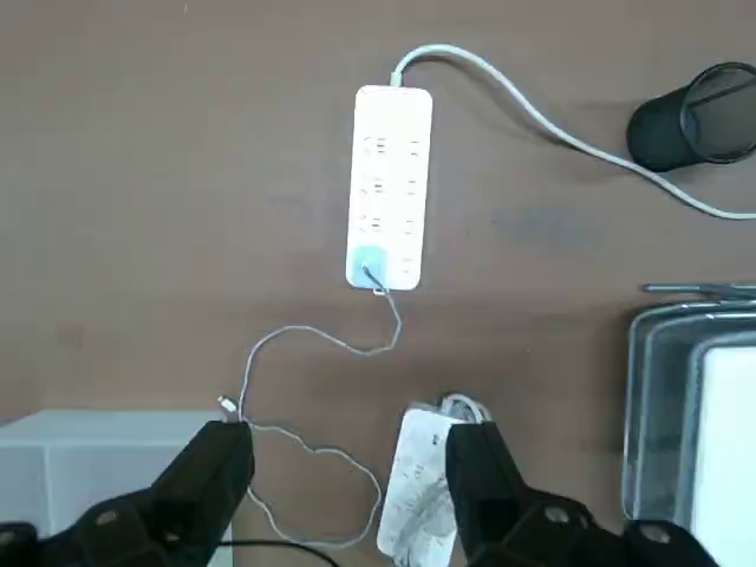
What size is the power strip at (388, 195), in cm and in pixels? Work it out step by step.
Physical size ~ 20.8 cm
Opposite edges: (383, 284), (395, 87)
Size in pixels = sqrt((395 - 383)**2 + (284 - 87)**2) = 197 px
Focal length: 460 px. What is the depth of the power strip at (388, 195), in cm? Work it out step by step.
Depth = focal length * physical size / size in pixels = 460 * 20.8 / 197 = 48.6 cm
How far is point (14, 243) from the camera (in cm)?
50.6
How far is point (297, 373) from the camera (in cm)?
53.2
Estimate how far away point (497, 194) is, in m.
0.510
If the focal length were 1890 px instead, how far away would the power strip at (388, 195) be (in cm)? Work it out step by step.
Depth = focal length * physical size / size in pixels = 1890 * 20.8 / 197 = 199.6 cm
